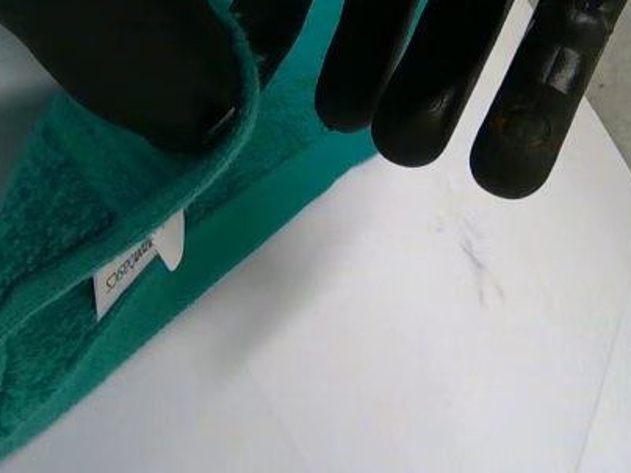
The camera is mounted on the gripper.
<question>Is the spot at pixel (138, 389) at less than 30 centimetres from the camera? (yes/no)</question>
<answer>Yes.</answer>
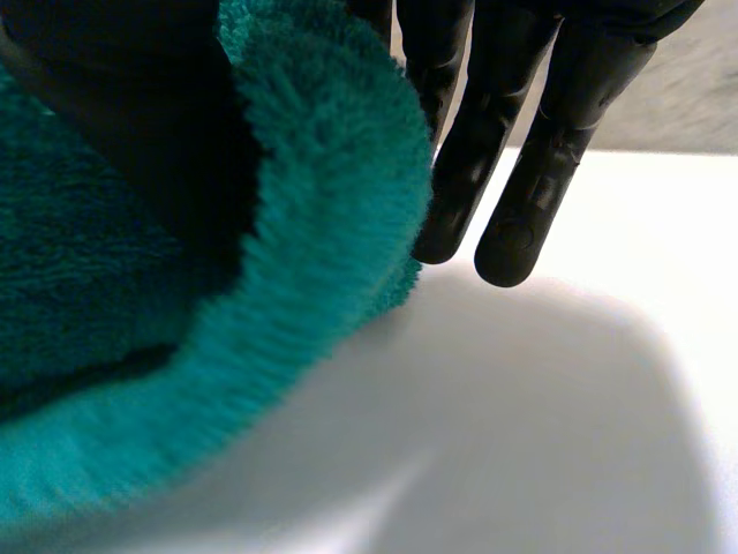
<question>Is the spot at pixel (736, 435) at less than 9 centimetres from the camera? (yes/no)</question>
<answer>No.</answer>
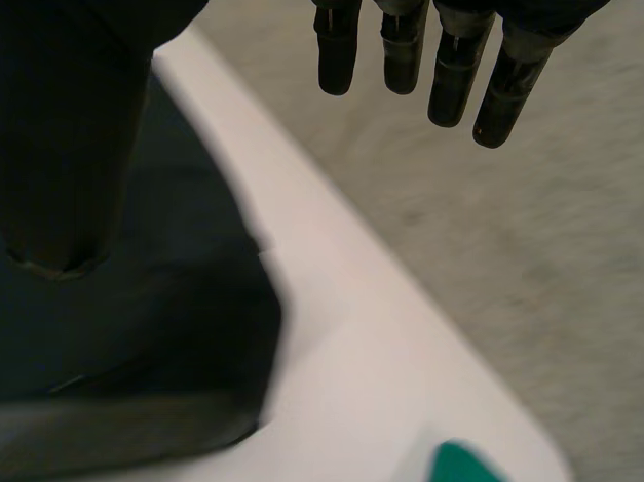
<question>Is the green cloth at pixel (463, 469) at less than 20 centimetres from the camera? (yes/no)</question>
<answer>No.</answer>
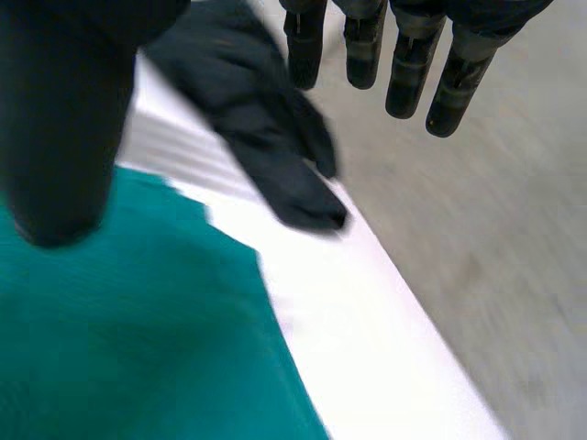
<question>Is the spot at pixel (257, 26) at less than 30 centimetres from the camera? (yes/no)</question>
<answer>No.</answer>
